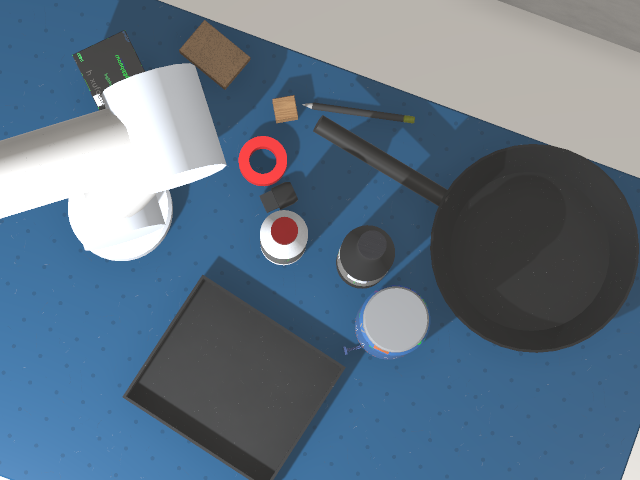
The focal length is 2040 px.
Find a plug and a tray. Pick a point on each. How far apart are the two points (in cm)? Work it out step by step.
Plug: pixel (279, 197), depth: about 235.7 cm
Tray: pixel (234, 382), depth: about 235.0 cm
Gap across the image: about 21.9 cm
Depth gap = 235.7 - 235.0 = 0.7 cm
Distance = sqrt(gap across the image^2 + depth gap^2) = sqrt(21.9^2 + 0.7^2) = 21.9 cm
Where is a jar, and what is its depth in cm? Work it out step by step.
Location: (392, 322)
Opposite edges: (368, 298), (417, 347)
Span in the image = sqrt((417 - 368)^2 + (347 - 298)^2) = 69 px
True span: about 7.6 cm
Distance = focal length * true span / span in the image = 2040 * 7.6 / 69 = 224.7 cm
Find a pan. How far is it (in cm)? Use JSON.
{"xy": [522, 241], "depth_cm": 237.4}
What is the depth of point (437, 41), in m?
3.238
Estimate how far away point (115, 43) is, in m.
2.206
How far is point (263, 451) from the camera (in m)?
2.344
